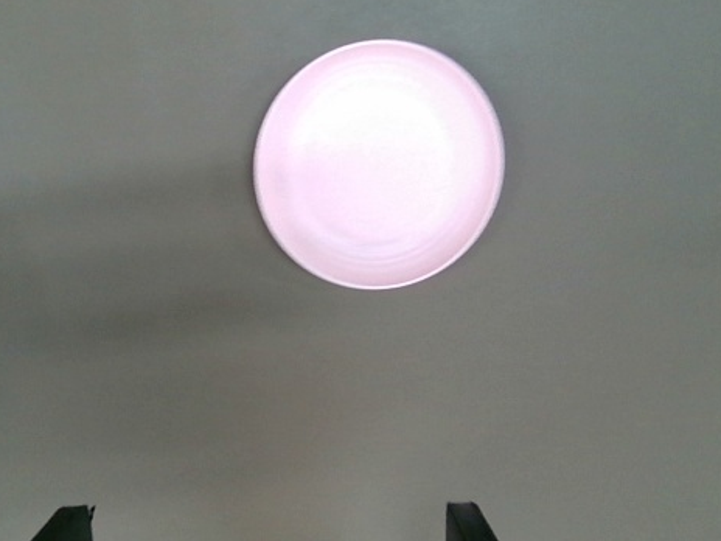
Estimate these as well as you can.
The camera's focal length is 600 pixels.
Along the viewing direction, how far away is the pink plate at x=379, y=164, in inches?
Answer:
Estimated at 19.6 inches.
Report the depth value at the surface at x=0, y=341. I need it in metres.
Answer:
0.521 metres or so.
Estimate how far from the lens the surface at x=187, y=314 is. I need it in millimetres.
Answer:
Close to 529 millimetres.
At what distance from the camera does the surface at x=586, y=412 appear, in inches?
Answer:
It's roughly 23.2 inches from the lens.
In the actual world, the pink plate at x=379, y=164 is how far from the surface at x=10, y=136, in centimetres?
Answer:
About 30.5 centimetres.
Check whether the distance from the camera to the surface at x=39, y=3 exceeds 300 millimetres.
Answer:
yes
